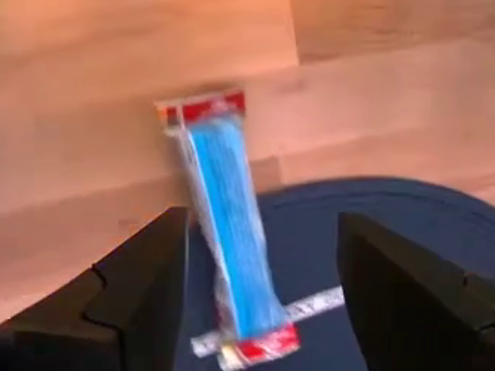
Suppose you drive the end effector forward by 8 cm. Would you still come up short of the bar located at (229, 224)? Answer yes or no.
yes
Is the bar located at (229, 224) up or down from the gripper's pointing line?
down
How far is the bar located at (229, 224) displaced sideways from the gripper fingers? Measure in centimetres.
left: 1.0 cm
